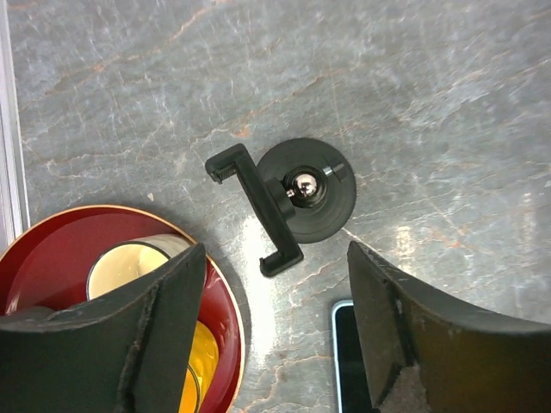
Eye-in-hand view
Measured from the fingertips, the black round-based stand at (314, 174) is 6 cm away.
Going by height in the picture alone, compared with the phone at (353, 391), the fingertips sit higher.
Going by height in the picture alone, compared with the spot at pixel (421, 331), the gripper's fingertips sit higher.
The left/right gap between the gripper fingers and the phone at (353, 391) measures 8 cm to the right.
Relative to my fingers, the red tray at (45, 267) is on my left.
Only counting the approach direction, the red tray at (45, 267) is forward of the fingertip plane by 11 cm.
